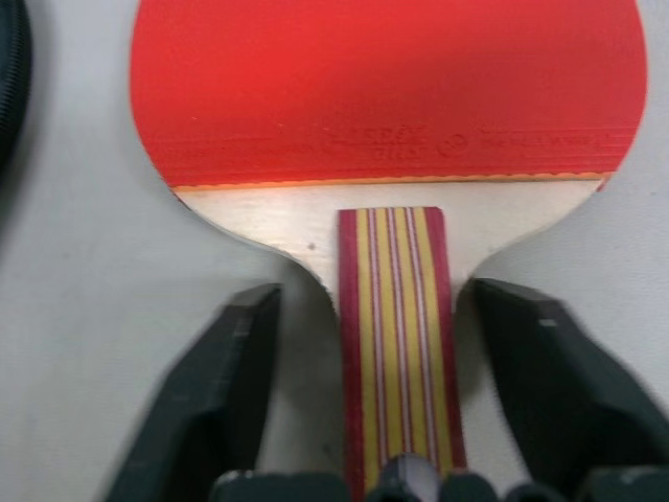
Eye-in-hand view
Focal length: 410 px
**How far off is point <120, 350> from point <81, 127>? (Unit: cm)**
6.8 centimeters

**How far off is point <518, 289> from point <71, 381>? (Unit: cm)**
10.5 centimeters

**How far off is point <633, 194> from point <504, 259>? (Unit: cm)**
4.0 centimeters

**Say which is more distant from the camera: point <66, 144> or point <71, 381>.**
point <66, 144>

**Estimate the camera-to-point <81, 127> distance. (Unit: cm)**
12.0 centimeters

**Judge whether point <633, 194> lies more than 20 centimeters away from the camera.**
no

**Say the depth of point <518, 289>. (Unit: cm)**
8.8 centimeters

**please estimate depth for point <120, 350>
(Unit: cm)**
10.2 centimeters

